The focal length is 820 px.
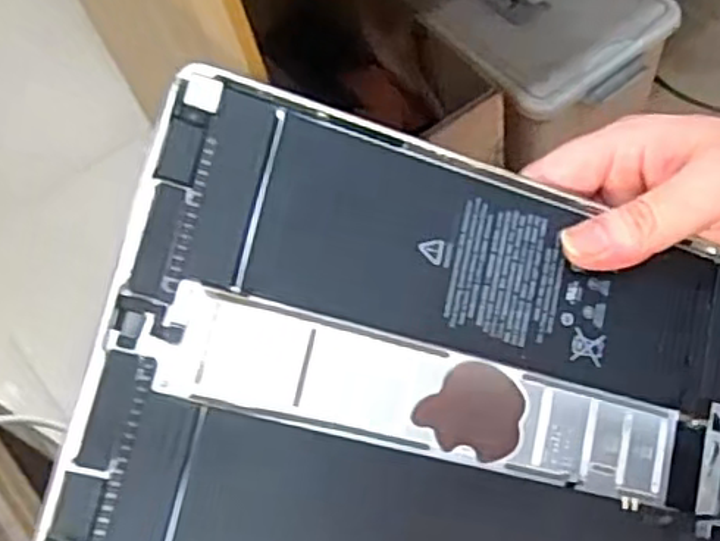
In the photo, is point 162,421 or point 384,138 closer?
point 162,421

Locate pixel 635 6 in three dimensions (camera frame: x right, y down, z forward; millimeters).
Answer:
(376, -356, 1122)

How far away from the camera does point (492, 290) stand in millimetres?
289

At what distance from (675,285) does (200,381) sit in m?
0.18

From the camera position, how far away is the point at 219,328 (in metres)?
0.27

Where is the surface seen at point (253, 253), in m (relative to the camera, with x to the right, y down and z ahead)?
(-0.034, -0.005, 0.276)

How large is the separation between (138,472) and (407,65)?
1022 mm

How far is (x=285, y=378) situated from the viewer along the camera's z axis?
0.885 ft

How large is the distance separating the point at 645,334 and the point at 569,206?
57 mm

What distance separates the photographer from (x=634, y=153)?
0.989 ft

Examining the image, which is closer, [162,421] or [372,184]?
[162,421]

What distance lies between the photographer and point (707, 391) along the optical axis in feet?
0.99

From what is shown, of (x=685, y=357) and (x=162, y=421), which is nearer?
(x=162, y=421)

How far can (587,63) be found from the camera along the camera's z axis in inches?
42.84

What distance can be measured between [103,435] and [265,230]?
8.1 cm

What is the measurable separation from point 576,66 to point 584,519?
0.91 metres

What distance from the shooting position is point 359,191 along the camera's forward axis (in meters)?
0.29

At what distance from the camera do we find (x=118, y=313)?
0.26 meters

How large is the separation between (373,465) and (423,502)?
22mm

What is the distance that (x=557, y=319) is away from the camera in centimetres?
29.2

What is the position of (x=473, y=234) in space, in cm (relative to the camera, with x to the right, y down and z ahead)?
(4.1, -1.2, 29.2)
